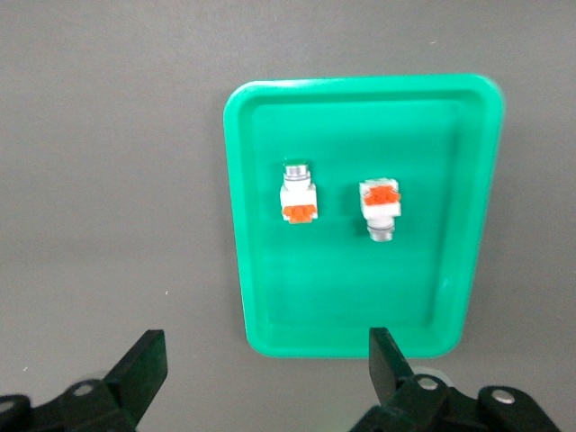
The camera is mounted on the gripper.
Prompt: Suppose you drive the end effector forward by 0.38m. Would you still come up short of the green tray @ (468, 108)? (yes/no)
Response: no

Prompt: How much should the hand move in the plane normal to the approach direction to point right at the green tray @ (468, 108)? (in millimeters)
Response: 185mm to the right; 156mm up

